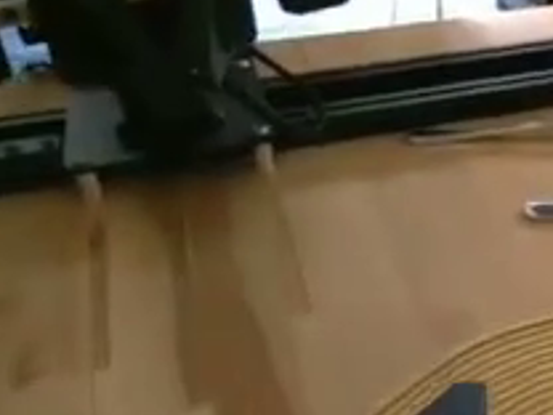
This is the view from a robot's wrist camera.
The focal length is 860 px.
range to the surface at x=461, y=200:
20.2 in.
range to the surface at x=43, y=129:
24.0 in.
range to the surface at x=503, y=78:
24.0 in.
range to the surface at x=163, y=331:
17.7 in.
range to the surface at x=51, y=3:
14.7 in.
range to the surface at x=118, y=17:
14.4 in.
